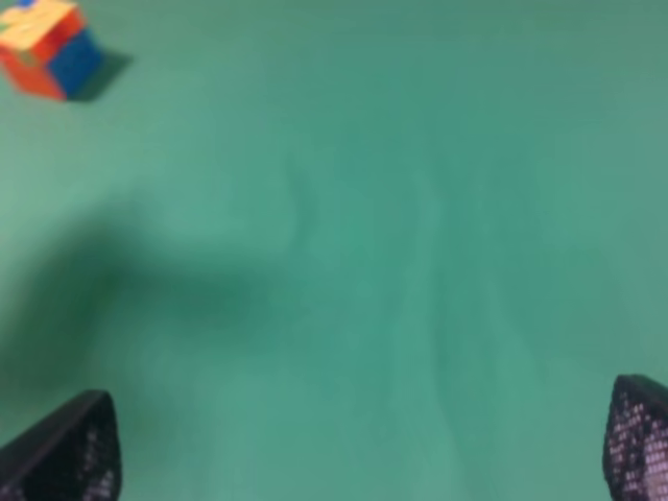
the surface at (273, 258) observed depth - 40.0 centimetres.
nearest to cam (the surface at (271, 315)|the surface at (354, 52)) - The surface at (271, 315).
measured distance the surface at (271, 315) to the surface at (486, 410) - 13.4 centimetres.
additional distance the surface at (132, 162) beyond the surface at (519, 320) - 13.0 centimetres.
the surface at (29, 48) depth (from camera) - 47.4 centimetres.
